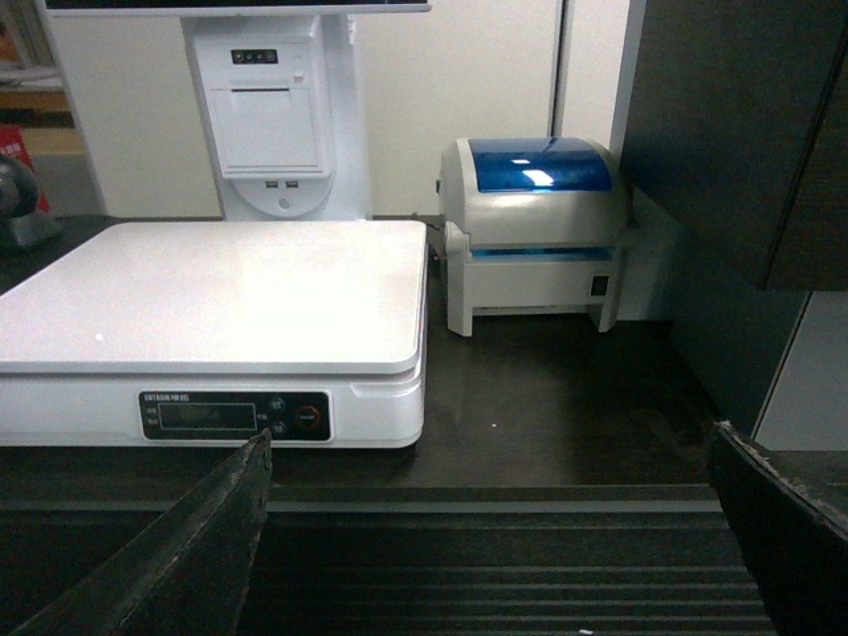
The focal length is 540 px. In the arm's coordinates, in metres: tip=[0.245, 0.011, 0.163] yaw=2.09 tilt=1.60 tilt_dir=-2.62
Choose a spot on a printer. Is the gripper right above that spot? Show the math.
Printer: at (534, 208)
Going straight down, the gripper lands: below the picture
Gap right in the picture ≈ 0.077 m
Gap up in the picture ≈ 0.401 m
Picture right, in the arm's axes = (cos(yaw), sin(yaw)) = (cos(2.09), sin(2.09)) = (-0.496, 0.868)
Picture up, in the arm's axes = (-sin(yaw), cos(yaw)) = (-0.868, -0.496)
Move = gap right × picture right + gap up × picture up = 0.077 × (-0.496, 0.868) + 0.401 × (-0.868, -0.496) = (-0.386, -0.132) m
New position = tip + move = (0.245, 0.011) + (-0.386, -0.132) = (-0.141, -0.121) m
Length of the move = √((-0.386)² + (-0.132)²) = 0.408 m
Lined up (within 0.02 m)? 0.408 ≥ 0.02, so no
